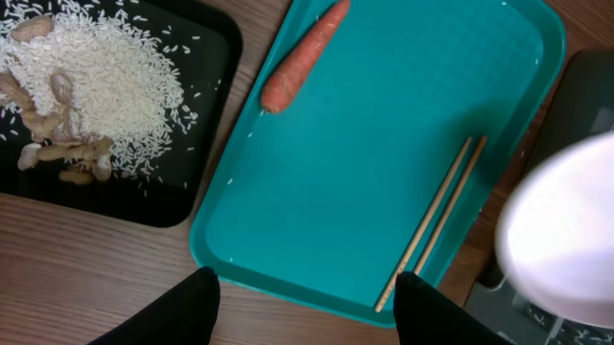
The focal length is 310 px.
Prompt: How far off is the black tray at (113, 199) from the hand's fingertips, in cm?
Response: 25.5

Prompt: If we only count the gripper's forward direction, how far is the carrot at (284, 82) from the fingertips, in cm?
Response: 21.4

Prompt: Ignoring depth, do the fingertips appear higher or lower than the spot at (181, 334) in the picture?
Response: higher

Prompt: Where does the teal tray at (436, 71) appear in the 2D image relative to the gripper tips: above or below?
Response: above

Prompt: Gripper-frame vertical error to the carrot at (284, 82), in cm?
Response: up 2.2

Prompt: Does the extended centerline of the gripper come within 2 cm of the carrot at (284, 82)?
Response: no

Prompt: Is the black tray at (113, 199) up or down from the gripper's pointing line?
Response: down

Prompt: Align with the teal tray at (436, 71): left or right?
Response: right

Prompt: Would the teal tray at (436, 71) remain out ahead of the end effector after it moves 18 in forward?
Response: no

